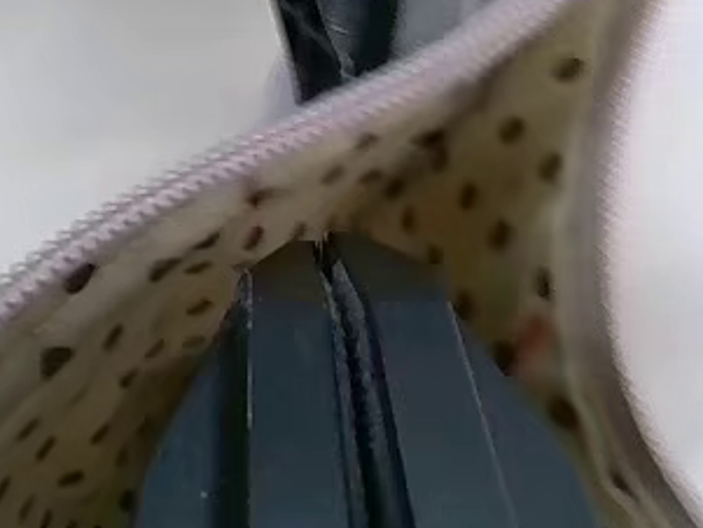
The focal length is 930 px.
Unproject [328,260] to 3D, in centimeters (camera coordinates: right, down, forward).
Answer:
(-0.2, 0.0, 8.8)

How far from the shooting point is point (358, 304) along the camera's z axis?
0.260 ft

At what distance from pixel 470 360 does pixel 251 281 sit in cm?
2.1

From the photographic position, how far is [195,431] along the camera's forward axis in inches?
2.70

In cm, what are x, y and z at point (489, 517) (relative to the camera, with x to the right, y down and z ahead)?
(0.9, 1.7, 6.3)

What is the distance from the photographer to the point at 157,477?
0.066 m

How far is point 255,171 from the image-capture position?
3.18 inches

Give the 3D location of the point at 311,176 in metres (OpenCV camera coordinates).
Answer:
(-0.004, -0.008, 0.086)

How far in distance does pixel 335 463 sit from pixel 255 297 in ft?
0.066

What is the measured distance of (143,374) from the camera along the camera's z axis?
3.59 inches

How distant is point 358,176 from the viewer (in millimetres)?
92

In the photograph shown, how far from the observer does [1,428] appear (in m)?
0.079

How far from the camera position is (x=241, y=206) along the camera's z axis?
8.3 cm

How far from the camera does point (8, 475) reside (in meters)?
0.083

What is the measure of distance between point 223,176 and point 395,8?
80 mm

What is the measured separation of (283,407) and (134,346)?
1.00 inches
